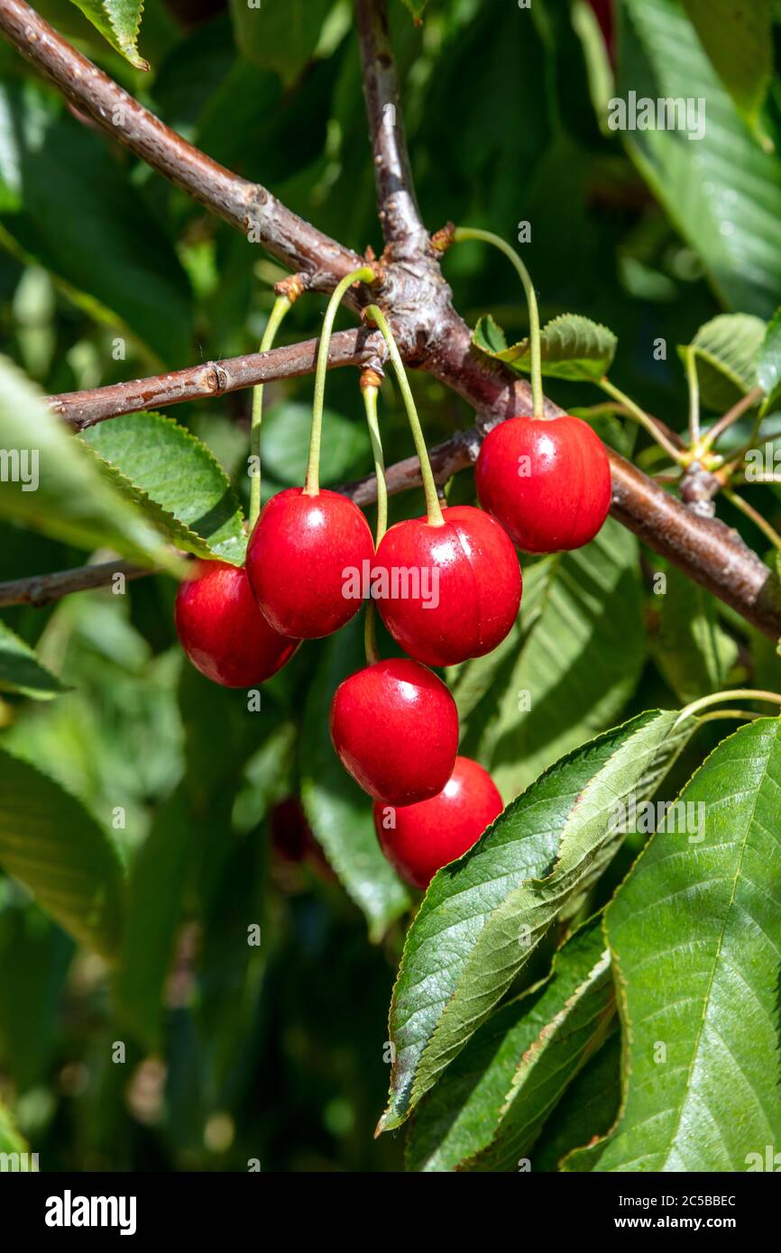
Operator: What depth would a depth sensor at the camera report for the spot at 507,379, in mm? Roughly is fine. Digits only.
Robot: 292
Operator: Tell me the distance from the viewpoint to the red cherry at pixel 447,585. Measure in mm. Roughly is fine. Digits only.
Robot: 253
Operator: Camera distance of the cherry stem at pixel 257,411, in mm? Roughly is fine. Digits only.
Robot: 275
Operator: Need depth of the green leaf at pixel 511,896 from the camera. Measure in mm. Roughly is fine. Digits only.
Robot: 257
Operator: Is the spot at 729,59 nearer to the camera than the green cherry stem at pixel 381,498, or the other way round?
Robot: green cherry stem at pixel 381,498
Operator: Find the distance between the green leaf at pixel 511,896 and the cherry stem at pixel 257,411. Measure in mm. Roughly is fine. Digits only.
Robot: 84
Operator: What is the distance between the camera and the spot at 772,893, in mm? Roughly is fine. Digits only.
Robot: 265
